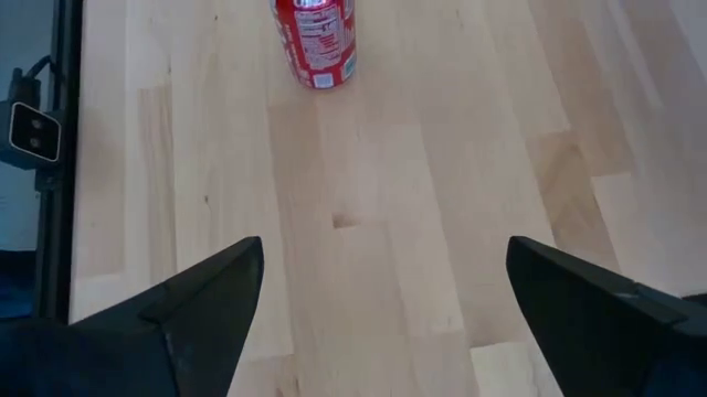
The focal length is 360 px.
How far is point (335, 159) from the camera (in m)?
0.34
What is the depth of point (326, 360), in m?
0.29
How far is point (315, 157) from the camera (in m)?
0.34
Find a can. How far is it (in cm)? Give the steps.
Location: (317, 41)
Edge pixels: (283, 44), (355, 44)
Span in pixels = 355 − 283 = 72 px
Physical span ≈ 6.0 cm
Depth = focal length × physical span ÷ span in pixels = 360 × 6.0 ÷ 72 = 30.0 cm
